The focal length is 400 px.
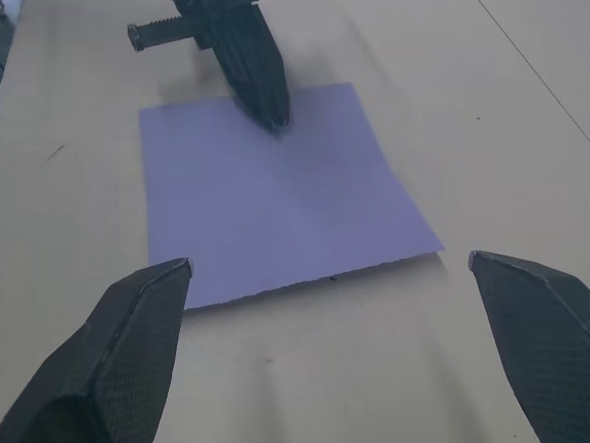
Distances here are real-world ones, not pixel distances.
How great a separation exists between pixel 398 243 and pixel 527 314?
0.126m

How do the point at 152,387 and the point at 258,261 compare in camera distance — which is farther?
the point at 258,261

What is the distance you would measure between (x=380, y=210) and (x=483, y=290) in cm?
12.0

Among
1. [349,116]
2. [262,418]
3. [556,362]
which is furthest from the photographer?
[349,116]

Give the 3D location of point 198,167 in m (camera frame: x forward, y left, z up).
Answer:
(0.227, 0.054, 0.030)

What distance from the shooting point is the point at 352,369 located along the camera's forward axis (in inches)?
6.81

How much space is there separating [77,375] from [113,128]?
21.5 centimetres

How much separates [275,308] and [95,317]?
12.2cm

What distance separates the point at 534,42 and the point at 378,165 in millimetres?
203

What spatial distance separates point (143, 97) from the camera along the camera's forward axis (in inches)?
10.05

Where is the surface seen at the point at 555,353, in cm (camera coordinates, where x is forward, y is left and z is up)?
(6.9, -4.6, -2.3)

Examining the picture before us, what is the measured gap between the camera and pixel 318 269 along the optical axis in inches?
7.71

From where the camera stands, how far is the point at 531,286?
7.7 centimetres

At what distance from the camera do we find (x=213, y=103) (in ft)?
0.827

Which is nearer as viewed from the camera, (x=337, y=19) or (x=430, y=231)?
(x=430, y=231)

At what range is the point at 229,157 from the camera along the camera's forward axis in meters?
0.231

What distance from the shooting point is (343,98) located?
263 mm

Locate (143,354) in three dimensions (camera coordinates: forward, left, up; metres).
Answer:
(0.071, 0.027, -0.024)

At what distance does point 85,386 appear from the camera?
5.6 centimetres

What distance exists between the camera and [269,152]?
0.766 ft

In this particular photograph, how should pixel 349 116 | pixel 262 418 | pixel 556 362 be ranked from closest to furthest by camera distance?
pixel 556 362 < pixel 262 418 < pixel 349 116

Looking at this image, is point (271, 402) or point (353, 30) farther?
point (353, 30)

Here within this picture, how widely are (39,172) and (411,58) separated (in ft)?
0.841
